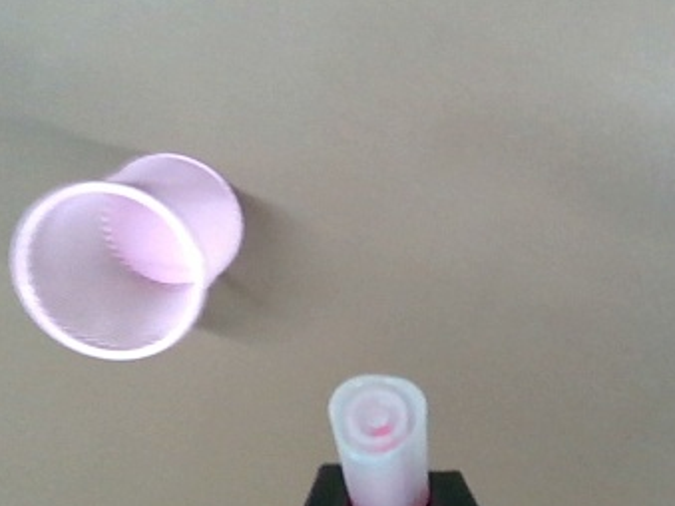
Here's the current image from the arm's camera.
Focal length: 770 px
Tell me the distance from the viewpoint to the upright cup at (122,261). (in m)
0.485
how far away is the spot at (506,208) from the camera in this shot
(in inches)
18.0
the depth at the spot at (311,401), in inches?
20.0
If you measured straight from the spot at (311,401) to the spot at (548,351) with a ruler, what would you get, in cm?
15.6
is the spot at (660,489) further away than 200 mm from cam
Yes.
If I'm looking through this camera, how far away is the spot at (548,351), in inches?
18.9
